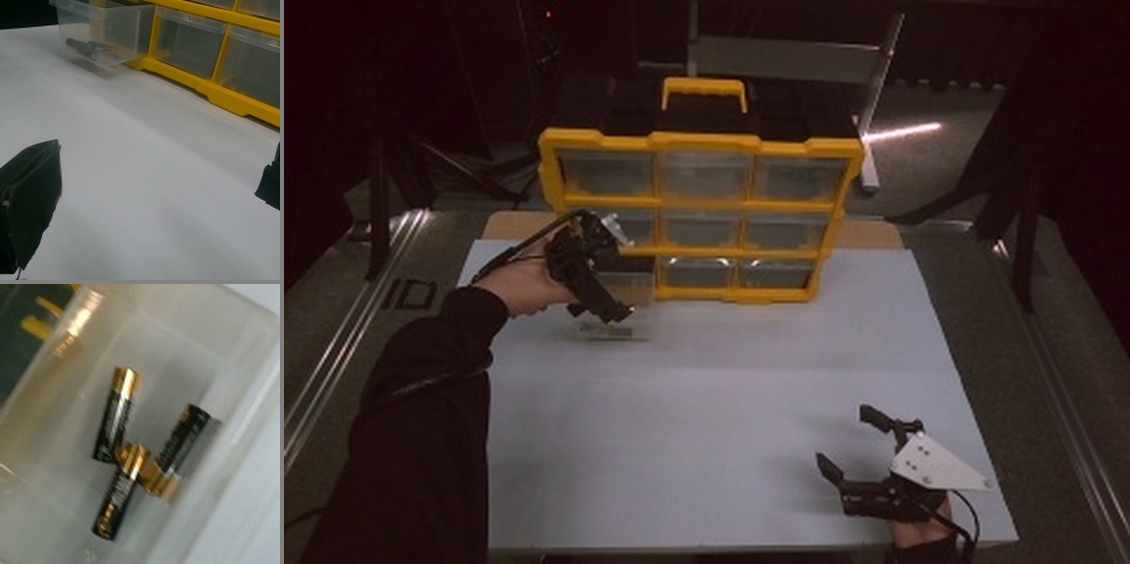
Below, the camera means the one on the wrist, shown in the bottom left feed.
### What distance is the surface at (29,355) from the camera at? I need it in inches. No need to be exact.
9

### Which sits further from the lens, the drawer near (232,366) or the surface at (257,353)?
drawer near (232,366)

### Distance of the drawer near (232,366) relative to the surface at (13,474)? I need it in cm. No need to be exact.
14

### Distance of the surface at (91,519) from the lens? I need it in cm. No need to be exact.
23

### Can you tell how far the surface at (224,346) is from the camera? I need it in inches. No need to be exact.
9

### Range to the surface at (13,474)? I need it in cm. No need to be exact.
24

